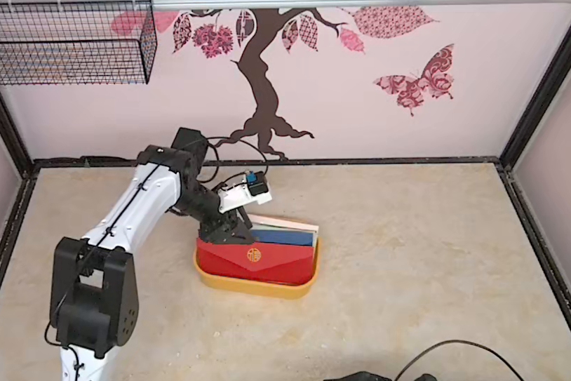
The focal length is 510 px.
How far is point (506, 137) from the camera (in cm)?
123.6
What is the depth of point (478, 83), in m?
1.125
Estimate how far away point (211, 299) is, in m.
1.000
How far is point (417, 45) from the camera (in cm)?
105.0
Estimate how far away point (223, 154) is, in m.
1.253
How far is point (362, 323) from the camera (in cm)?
97.3
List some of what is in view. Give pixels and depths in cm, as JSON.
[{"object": "yellow plastic storage box", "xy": [221, 282], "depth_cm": 96.4}]
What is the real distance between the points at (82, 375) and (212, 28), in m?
0.720
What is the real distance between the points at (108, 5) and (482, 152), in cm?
93.5
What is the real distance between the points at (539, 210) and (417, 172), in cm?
28.1
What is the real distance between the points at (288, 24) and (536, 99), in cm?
57.5
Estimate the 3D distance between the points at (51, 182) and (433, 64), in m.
0.911
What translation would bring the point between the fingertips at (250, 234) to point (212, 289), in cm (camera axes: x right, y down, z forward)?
-7.4, 11.0, 4.9
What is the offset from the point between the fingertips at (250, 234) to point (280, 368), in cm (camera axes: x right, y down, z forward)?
5.4, 23.8, -3.5
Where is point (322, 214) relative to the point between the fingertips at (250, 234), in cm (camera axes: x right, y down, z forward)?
16.4, -3.6, 18.8
